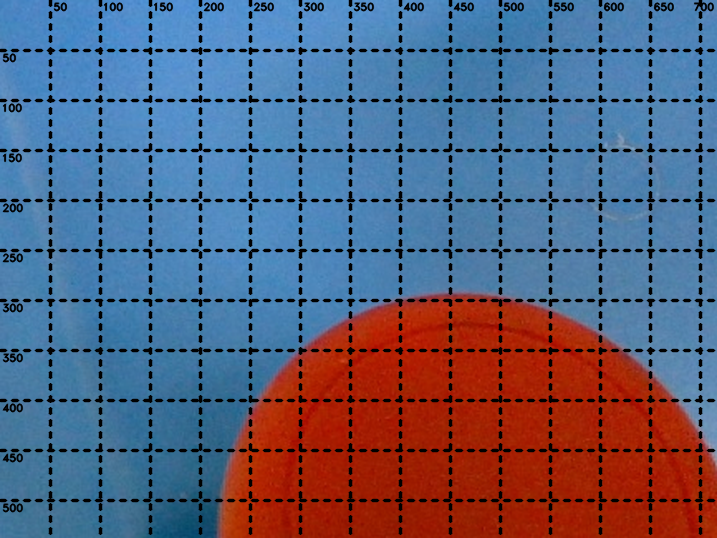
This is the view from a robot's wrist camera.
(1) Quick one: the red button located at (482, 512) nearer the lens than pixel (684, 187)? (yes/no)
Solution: yes
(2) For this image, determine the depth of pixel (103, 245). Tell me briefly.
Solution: It's about 128 mm away.
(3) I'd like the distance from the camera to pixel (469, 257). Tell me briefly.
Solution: 129 mm or so.
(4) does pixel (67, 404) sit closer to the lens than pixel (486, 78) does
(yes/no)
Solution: yes
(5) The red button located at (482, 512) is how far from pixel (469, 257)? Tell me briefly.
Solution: About 77 mm, straight-line.
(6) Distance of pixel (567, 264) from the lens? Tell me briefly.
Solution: 129 mm from the camera.
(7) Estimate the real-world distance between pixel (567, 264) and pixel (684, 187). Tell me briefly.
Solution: Roughly 31 mm.
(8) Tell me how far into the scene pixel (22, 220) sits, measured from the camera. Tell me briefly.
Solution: Depth: 125 mm.
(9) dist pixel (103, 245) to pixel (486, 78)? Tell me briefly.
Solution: Estimated: 83 mm.
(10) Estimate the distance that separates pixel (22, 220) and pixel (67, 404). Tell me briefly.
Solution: Straight line: 36 mm.
